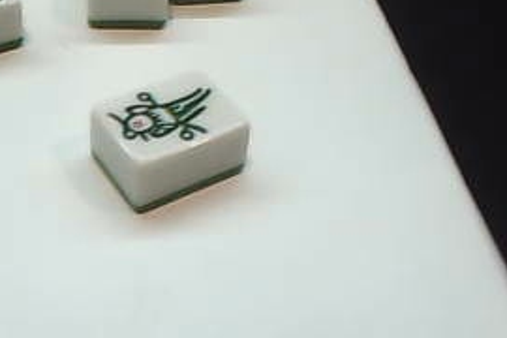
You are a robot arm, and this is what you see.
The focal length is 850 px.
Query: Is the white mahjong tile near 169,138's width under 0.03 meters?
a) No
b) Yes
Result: a)
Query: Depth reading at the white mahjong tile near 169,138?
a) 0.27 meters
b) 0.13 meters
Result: a)
